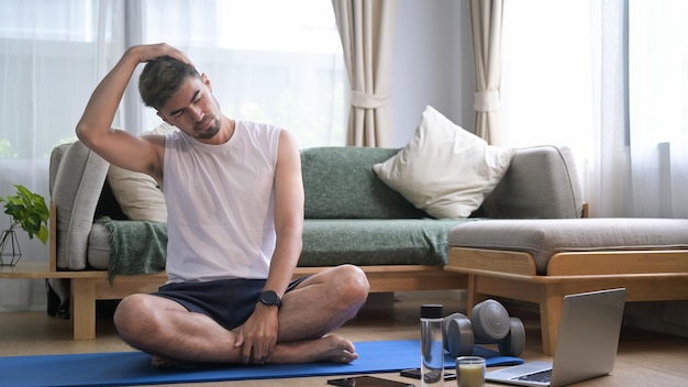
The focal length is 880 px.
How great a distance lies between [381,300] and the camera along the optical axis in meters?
4.66

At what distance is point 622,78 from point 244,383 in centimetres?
230

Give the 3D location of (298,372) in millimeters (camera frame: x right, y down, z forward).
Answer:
(-124, 485, 2398)

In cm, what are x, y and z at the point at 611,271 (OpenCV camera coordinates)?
(89, 26, 293)

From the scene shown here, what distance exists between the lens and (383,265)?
11.9ft

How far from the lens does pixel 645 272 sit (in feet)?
9.75

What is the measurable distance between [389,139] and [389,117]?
0.41ft

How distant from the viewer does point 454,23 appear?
537 cm

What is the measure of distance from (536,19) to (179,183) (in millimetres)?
2701

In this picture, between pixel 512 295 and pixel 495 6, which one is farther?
pixel 495 6

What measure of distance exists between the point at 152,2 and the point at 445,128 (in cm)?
174

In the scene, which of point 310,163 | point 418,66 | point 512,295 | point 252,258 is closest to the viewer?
point 252,258

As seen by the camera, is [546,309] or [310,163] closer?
[546,309]

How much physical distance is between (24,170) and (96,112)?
7.49 ft

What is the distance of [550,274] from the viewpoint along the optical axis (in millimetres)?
2846

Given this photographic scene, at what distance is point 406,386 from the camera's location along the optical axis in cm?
220

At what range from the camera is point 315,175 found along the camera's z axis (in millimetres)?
4277

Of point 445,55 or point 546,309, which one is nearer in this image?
point 546,309

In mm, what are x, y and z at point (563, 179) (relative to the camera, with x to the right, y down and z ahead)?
(958, -60, 3859)

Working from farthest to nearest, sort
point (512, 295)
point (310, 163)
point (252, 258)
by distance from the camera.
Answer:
point (310, 163)
point (512, 295)
point (252, 258)

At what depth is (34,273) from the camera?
326cm

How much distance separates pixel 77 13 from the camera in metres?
4.62

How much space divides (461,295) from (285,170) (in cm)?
262
